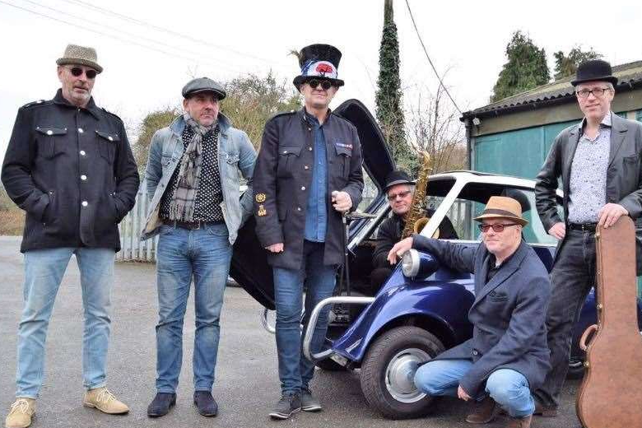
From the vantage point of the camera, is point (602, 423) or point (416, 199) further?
point (416, 199)

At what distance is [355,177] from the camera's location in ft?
13.9

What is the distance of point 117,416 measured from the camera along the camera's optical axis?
3822mm

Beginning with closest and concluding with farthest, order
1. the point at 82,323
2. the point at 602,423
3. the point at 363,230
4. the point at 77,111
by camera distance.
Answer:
the point at 602,423 → the point at 77,111 → the point at 363,230 → the point at 82,323

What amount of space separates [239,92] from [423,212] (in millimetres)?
20221

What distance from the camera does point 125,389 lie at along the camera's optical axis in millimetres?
4421

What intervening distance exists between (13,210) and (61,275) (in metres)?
34.3

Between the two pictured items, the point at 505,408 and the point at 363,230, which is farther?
the point at 363,230

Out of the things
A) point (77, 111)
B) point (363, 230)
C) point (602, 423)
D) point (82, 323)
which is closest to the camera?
point (602, 423)

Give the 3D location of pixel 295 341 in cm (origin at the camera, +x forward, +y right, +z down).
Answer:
(394, -16, 82)

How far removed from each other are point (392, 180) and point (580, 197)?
1.40 m

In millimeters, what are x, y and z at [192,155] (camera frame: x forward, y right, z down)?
(3973, -813, -366)

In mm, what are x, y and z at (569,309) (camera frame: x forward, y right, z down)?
(3835, 1566, 603)

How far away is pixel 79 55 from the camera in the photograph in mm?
3812

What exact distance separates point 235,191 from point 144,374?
6.02 feet

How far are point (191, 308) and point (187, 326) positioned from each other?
127 cm

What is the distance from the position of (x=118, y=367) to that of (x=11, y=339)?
1657mm

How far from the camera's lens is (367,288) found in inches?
188

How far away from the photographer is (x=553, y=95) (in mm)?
11510

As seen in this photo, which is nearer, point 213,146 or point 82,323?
point 213,146

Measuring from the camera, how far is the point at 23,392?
368cm

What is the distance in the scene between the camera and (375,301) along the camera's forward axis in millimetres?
3899

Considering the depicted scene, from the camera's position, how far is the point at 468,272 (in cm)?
400
